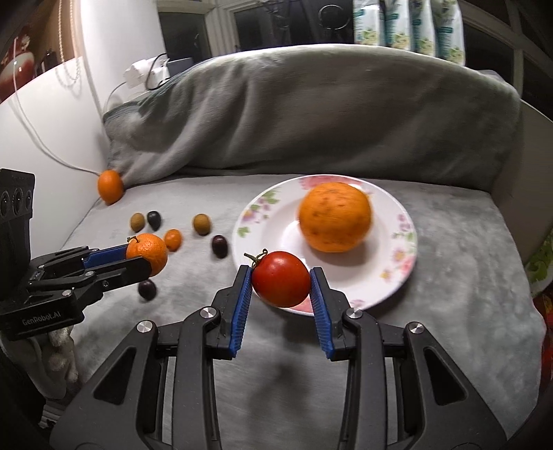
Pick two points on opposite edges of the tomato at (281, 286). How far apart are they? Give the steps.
Physical span: about 3.2 cm
Edge pixels: (273, 251), (287, 308)
Apparent span = sqrt((287 - 273)^2 + (308 - 251)^2) = 59 px
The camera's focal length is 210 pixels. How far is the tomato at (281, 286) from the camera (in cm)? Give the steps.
Distance = focal length * physical span / apparent span = 210 * 3.2 / 59 = 11.4 cm
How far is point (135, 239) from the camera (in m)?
0.144
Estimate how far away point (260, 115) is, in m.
0.269
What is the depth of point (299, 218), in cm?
19.7
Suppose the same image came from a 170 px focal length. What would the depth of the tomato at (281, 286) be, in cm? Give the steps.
Distance = focal length * physical span / apparent span = 170 * 3.2 / 59 = 9.2 cm
